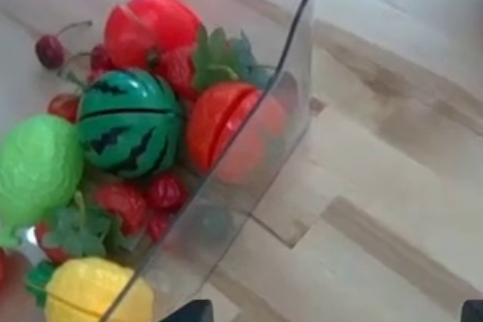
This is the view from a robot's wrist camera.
1. Does dragging the produce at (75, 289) rightward take it away from the middle of the image?
no
2. If I flick the produce sideways toward whichever left-or-right border of the image is farthest, does it go left or right?
right
